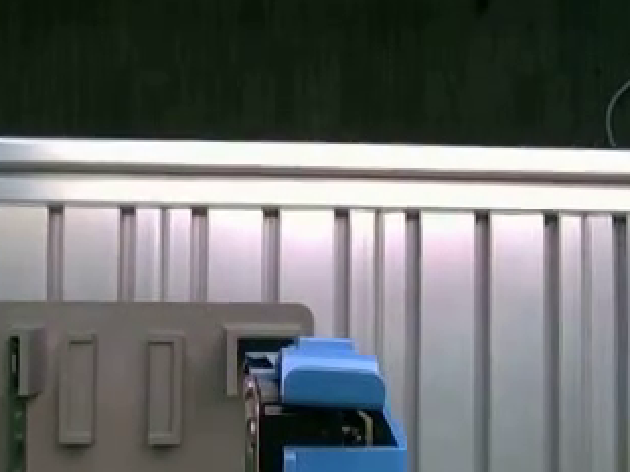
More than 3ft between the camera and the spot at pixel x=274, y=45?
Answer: Yes.
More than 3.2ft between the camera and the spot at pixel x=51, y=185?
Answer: No.
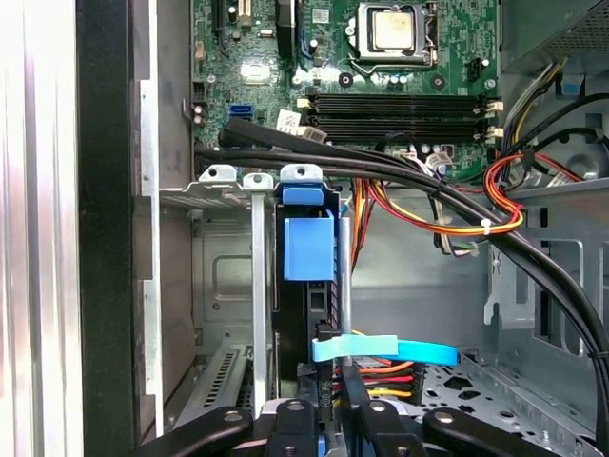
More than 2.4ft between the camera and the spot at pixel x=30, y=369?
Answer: No.
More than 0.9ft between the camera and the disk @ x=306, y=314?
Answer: No.
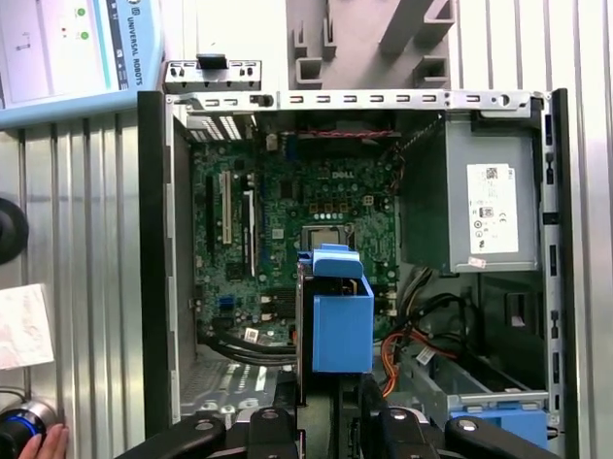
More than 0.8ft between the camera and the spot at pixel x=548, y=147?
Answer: Yes.
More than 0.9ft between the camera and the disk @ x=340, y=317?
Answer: No.
